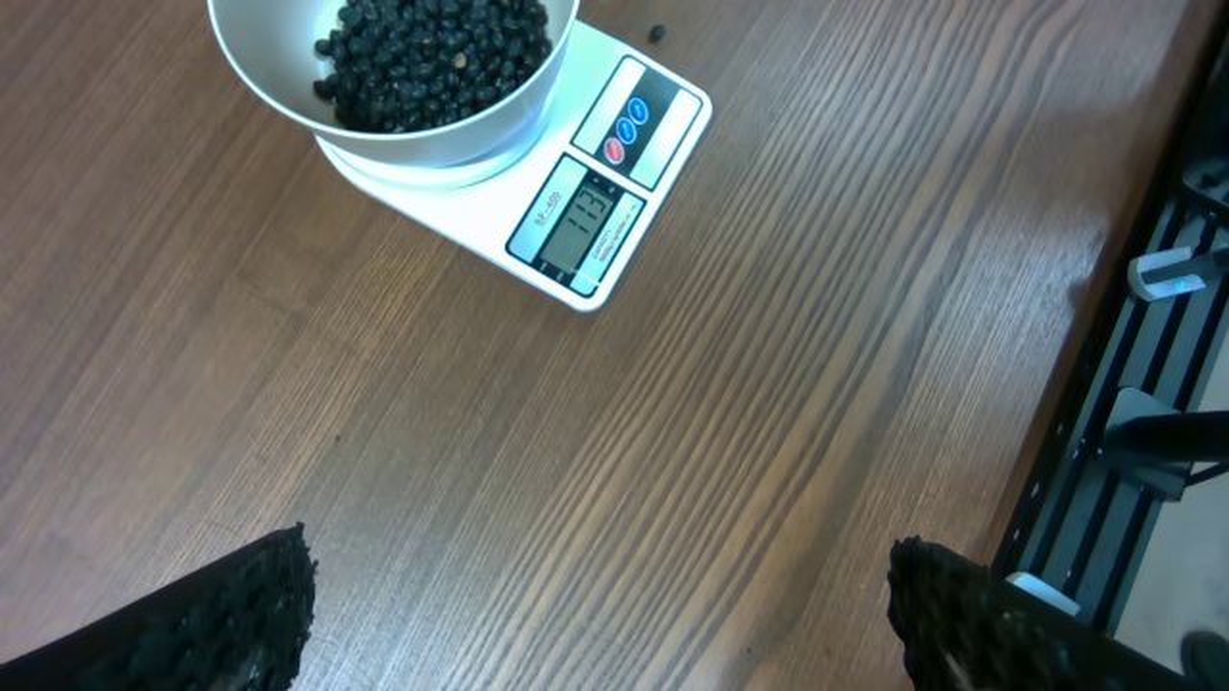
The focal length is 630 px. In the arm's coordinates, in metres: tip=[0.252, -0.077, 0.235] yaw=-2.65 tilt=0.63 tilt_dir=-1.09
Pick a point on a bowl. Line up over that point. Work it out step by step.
Bowl: pixel (265, 29)
Going straight down, the gripper lands at: (611, 487)
Error right in the picture: about -0.168 m
Error up in the picture: about 0.218 m
Picture right, in the arm's axes = (cos(yaw), sin(yaw)) = (cos(-2.65), sin(-2.65)) = (-0.882, -0.472)
Picture up, in the arm's axes = (-sin(yaw), cos(yaw)) = (0.472, -0.882)
Move = error right * picture right + error up * picture up = -0.168 * (-0.882, -0.472) + 0.218 * (0.472, -0.882) = (0.251, -0.113) m
Goal = tip + move = (0.252, -0.077) + (0.251, -0.113) = (0.503, -0.190) m
Distance to move = sqrt(0.251^2 + (-0.113)^2) = 0.275 m
Lined up already (within 0.02 m)? 0.275 >= 0.02, so no
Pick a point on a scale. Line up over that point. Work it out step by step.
Scale: pixel (548, 204)
Going straight down, the gripper lands at: (611, 487)
Error right in the picture: about -0.036 m
Error up in the picture: about 0.153 m
Picture right, in the arm's axes = (cos(yaw), sin(yaw)) = (cos(-2.65), sin(-2.65)) = (-0.882, -0.472)
Picture up, in the arm's axes = (-sin(yaw), cos(yaw)) = (0.472, -0.882)
Move = error right * picture right + error up * picture up = -0.036 * (-0.882, -0.472) + 0.153 * (0.472, -0.882) = (0.104, -0.118) m
Goal = tip + move = (0.252, -0.077) + (0.104, -0.118) = (0.356, -0.195) m
Distance to move = sqrt(0.104^2 + (-0.118)^2) = 0.157 m
Lined up already (within 0.02 m)? 0.157 >= 0.02, so no
